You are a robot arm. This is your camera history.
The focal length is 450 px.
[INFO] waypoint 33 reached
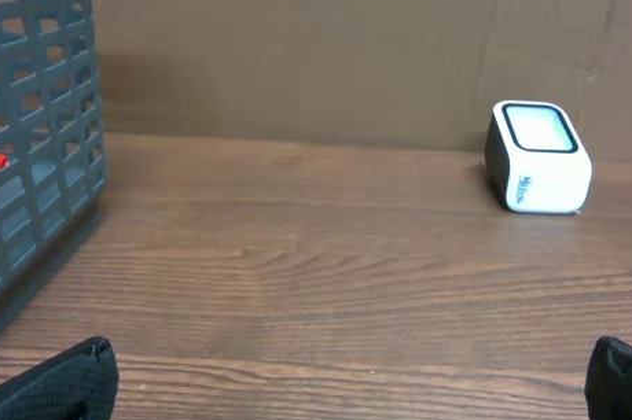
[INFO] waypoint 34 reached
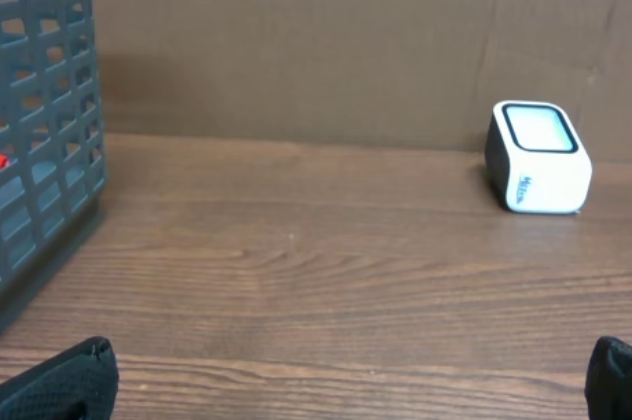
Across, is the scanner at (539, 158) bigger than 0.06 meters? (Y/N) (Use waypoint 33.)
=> Y.
